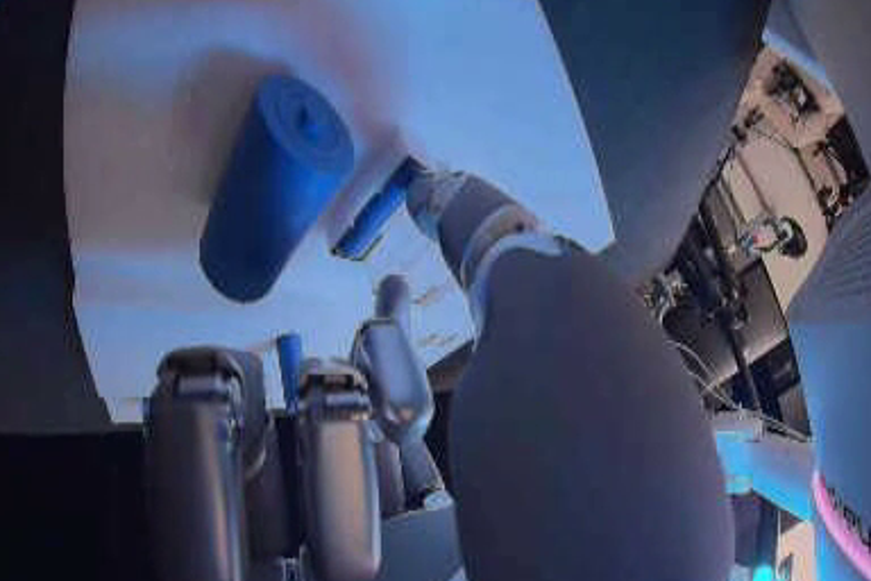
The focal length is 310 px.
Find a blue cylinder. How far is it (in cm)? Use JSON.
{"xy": [291, 157], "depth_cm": 6.7}
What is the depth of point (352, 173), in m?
0.115
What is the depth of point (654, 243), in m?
0.399
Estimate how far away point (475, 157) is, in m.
0.137
